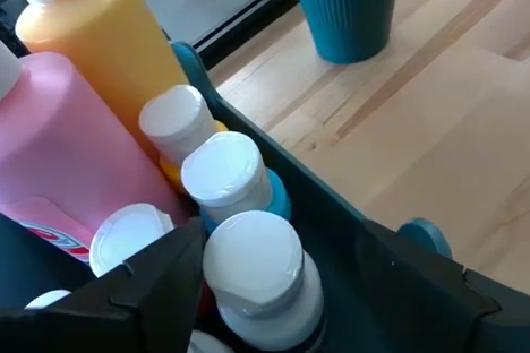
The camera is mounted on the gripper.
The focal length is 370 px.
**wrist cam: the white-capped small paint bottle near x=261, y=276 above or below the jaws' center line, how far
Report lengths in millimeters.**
down by 1 millimetre

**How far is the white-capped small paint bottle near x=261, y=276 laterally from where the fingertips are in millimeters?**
left by 6 millimetres

